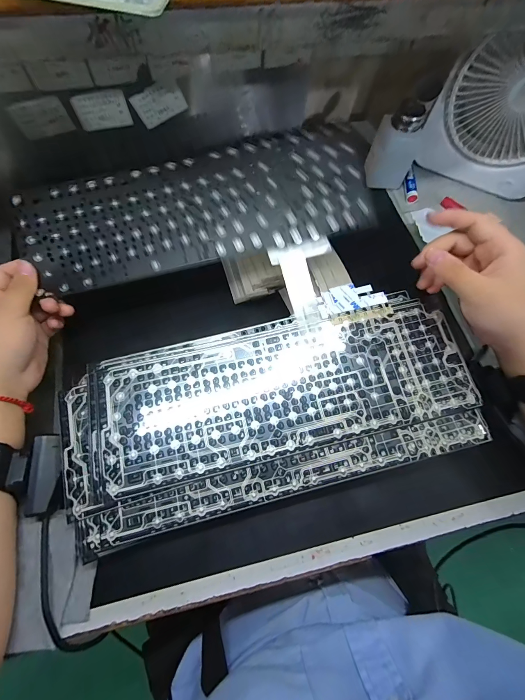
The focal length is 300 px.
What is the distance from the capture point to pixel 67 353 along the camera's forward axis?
13.79 inches

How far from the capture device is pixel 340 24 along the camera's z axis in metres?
0.217

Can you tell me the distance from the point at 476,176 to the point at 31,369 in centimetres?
66.0

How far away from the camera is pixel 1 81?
324mm

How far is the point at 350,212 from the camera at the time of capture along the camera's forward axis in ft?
1.074

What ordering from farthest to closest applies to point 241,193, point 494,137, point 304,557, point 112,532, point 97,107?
point 494,137 → point 97,107 → point 241,193 → point 304,557 → point 112,532

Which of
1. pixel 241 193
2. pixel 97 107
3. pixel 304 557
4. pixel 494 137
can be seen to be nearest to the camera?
pixel 304 557

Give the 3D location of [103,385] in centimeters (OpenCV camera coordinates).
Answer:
(-15.6, 3.5, 29.9)

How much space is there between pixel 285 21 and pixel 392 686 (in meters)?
0.477

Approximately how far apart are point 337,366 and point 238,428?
0.117 metres

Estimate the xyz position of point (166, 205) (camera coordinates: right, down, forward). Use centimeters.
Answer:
(-10.2, -15.2, 32.1)

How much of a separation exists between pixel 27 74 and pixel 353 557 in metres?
0.599

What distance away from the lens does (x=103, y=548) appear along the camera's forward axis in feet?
0.836

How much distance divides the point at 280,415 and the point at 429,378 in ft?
0.521

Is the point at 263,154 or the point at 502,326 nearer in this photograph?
the point at 502,326

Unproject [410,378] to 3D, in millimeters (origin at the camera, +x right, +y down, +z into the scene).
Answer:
(152, 29, 312)

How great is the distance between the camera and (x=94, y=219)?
32.1 cm

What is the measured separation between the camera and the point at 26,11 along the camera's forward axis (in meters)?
0.176

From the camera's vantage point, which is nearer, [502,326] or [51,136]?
[502,326]

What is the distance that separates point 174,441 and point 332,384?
6.41 inches

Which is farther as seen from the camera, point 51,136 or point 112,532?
point 51,136

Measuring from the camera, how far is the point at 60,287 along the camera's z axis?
311mm

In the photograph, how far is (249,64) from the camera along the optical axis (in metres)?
0.384
